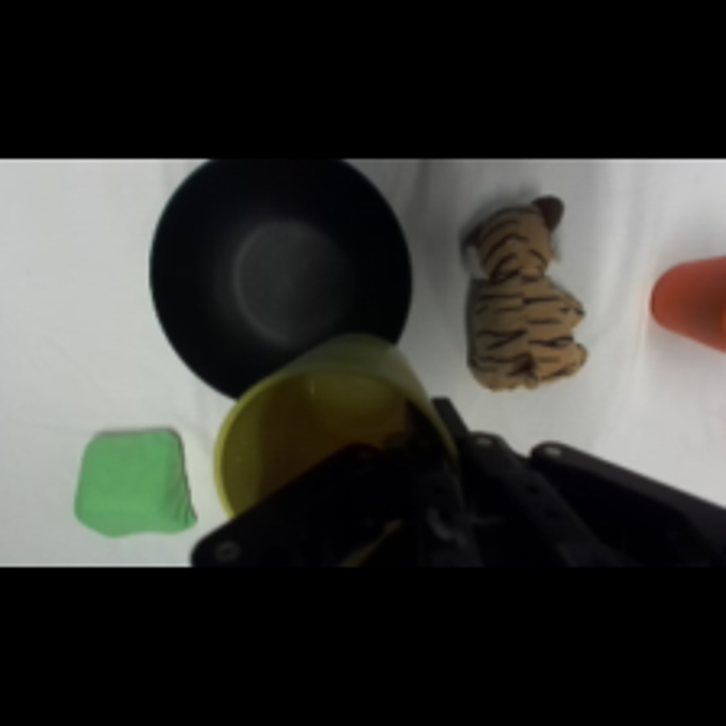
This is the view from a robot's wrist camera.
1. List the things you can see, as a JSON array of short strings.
["black bowl", "yellow cup", "tiger-striped soft toy", "green block-like object", "orange-red object", "black gripper", "white cloth surface"]
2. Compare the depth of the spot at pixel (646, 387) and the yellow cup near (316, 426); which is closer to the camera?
the yellow cup near (316, 426)
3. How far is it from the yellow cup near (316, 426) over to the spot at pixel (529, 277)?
approximately 7.3in
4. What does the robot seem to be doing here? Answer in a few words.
Picking up or moving a cup
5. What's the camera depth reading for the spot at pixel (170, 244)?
approximately 10.3in
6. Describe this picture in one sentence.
A black gripper is at a yellow cup beside a black bowl on a white surface, with a striped tiger toy, a green block-like object and a partly visible orange-red object around them.
